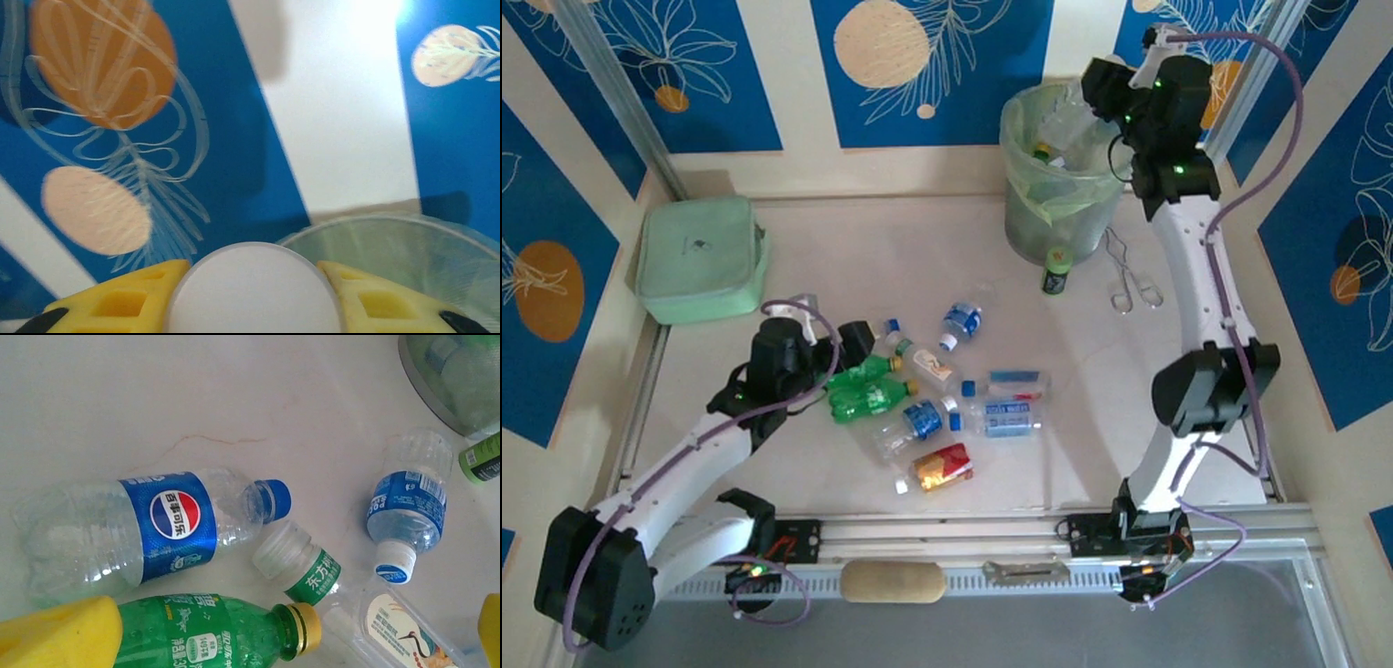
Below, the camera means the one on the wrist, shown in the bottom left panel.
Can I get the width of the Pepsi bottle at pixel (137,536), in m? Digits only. 0.053
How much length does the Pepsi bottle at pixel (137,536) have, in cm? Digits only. 15.3
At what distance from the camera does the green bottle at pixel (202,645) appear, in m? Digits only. 0.161
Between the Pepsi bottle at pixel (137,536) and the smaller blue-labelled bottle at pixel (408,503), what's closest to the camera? Pepsi bottle
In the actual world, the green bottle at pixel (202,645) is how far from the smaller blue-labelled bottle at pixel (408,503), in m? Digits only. 0.194
